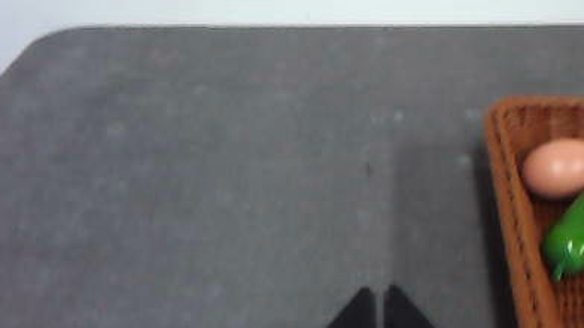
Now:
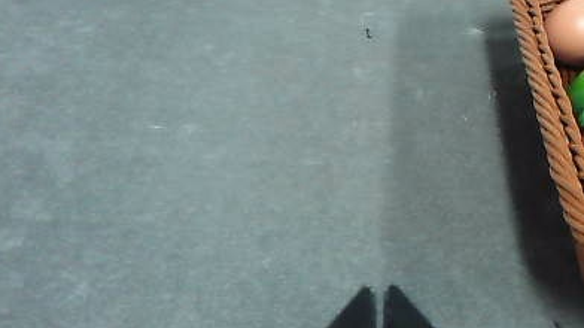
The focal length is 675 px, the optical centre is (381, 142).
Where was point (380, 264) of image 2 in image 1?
out of view
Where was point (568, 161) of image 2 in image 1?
out of view
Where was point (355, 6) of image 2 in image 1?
[356, 139]
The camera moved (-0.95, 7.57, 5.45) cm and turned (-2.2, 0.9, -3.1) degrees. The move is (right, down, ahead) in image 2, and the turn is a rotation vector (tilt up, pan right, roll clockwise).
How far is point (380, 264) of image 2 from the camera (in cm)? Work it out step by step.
In image 1: out of view, so can't triangulate
Depth ≈ 28.9 cm
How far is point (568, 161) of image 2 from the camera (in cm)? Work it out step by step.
In image 1: out of view, so can't triangulate
Depth ≈ 25.0 cm
